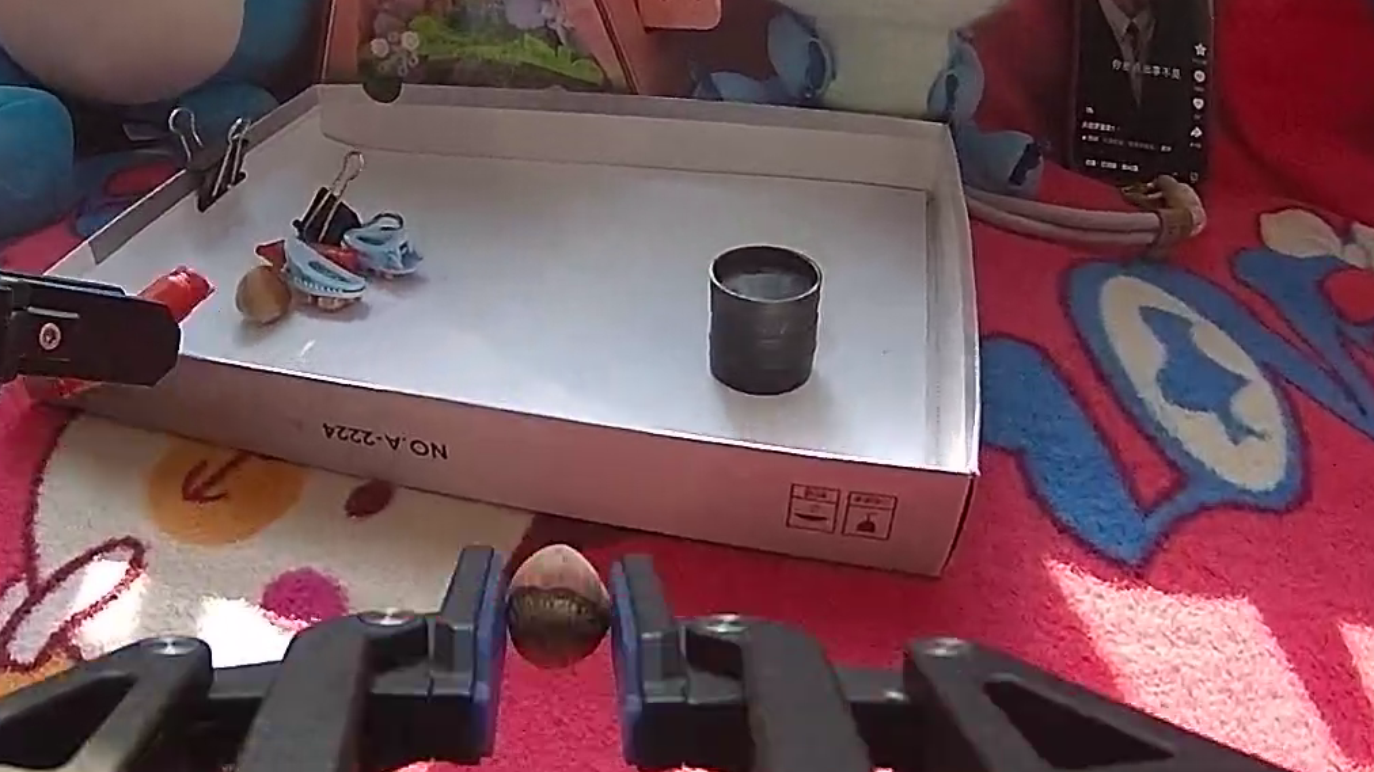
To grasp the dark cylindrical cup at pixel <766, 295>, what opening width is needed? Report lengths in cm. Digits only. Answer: 3.2
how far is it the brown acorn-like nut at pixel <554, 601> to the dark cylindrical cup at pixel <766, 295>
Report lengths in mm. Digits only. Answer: 190
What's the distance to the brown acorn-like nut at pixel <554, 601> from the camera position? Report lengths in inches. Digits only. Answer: 5.0
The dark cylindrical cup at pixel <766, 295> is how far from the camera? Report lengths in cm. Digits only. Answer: 30.0
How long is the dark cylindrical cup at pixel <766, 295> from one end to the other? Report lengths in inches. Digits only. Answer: 1.8
